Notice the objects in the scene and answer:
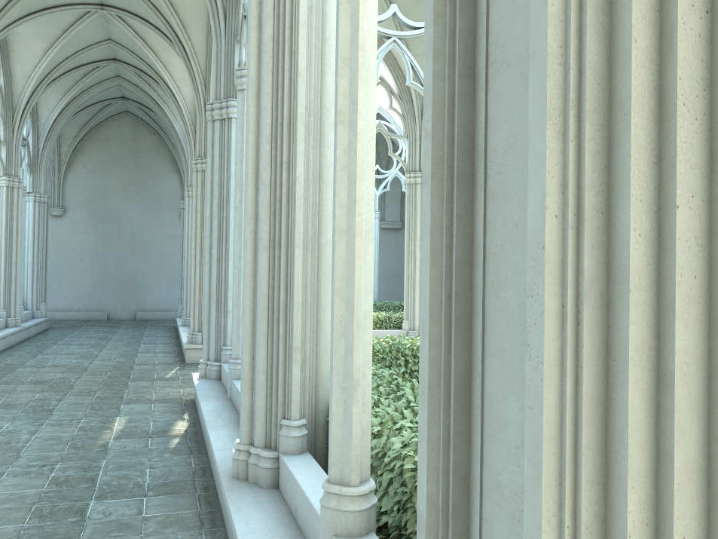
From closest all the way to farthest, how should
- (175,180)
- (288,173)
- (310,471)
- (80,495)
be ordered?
(310,471) < (288,173) < (80,495) < (175,180)

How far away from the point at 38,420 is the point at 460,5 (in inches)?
316

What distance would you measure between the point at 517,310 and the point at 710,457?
1.23 feet

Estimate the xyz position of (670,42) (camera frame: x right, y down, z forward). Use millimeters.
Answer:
(395, -288, 843)

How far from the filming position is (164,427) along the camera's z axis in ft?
24.9

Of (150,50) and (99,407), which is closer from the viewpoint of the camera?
(99,407)

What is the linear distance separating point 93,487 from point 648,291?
218 inches

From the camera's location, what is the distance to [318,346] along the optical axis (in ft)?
15.2

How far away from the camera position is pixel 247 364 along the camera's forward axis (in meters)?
4.58

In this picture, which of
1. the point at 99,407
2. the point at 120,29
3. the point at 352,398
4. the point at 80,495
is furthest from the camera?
the point at 120,29

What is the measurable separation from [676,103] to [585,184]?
0.14m

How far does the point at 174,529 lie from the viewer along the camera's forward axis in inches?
180

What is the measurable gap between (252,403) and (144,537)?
43.5 inches

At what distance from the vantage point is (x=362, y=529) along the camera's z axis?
118 inches

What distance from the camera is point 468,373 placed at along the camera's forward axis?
1277 mm

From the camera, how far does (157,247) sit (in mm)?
25383

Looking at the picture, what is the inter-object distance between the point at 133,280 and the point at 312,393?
2211 centimetres

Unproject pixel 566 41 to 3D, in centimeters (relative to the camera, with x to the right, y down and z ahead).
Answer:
(28, -31, 90)

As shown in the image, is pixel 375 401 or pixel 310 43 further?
pixel 375 401

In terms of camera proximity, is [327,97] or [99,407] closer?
[327,97]

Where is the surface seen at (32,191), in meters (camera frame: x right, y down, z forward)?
(-9.62, -2.31, 19.72)

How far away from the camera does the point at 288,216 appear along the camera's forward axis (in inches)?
175

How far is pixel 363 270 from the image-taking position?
3.06 metres
